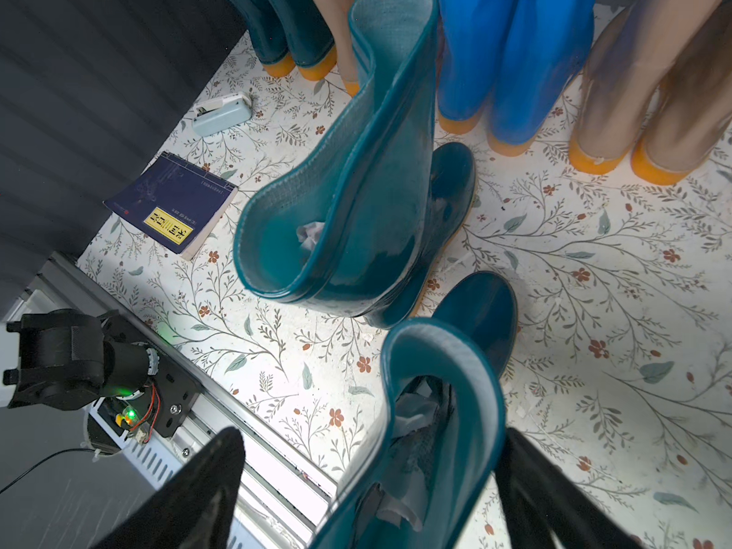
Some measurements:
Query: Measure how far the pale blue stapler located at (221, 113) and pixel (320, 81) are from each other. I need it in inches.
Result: 6.9 in.
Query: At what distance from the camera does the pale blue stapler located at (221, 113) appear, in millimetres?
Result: 519 mm.
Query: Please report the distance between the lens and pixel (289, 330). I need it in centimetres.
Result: 40.2 cm.
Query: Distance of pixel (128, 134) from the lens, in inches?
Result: 22.7 in.
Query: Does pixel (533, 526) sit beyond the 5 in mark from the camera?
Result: No.
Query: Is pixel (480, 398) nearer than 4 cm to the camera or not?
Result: No.
